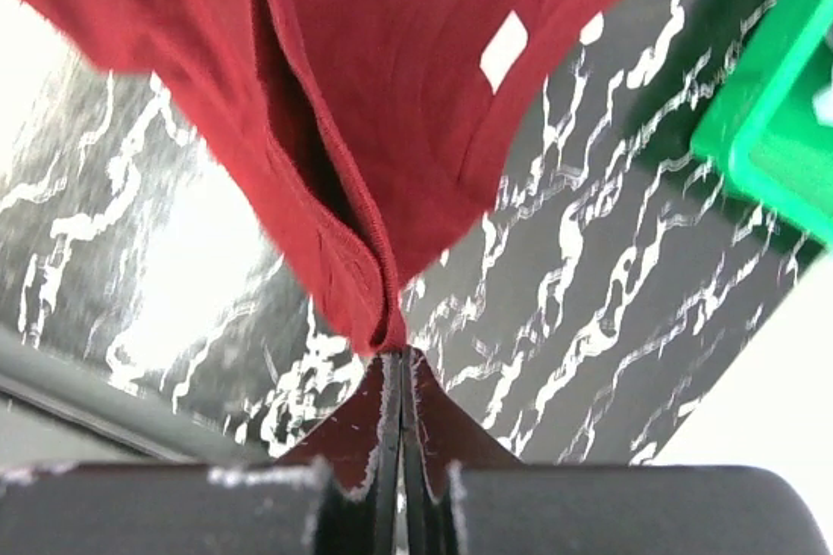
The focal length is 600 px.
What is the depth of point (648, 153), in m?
0.390
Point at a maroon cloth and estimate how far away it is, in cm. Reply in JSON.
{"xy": [317, 37], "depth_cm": 32.5}
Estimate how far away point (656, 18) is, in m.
0.363
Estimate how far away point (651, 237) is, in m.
0.409
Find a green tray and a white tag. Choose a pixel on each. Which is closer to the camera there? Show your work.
Green tray: at (820, 173), depth ≈ 41.8 cm
White tag: at (510, 40), depth ≈ 34.6 cm
Compare the depths: 34.6 < 41.8
Closer to the camera: white tag
